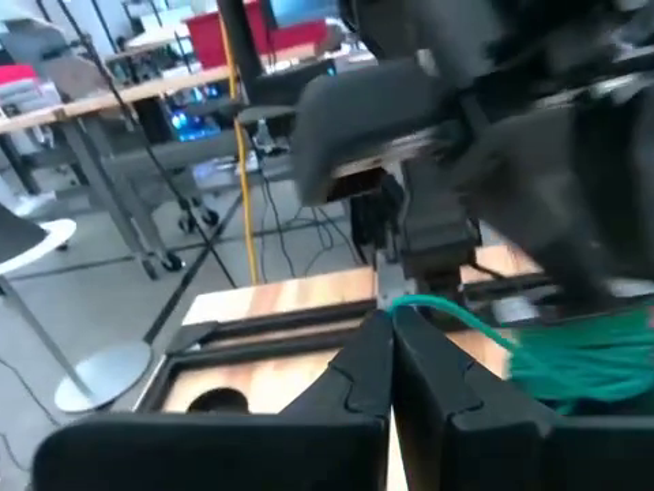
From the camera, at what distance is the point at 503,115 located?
0.131 metres

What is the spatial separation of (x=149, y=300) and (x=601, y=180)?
245.9cm

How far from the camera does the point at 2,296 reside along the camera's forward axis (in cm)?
289.8

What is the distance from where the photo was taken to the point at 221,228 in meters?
2.872

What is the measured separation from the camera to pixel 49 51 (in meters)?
3.339

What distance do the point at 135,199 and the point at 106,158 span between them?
0.252m

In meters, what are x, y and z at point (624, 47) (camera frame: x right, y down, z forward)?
(0.108, -0.072, 0.153)

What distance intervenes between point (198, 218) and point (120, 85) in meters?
1.053

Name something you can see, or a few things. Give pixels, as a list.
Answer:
- teal-green cord [485,325]

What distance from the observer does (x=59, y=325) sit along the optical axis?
2381 millimetres

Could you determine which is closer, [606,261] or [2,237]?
[606,261]

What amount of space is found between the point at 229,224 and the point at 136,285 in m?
0.679

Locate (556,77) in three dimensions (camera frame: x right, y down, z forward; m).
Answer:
(0.077, -0.057, 0.144)

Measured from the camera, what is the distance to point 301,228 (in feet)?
8.374

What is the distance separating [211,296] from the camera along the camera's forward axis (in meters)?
0.752

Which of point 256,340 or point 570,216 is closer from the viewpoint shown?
point 570,216

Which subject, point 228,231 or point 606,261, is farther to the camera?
point 228,231

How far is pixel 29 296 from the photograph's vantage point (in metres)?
2.810
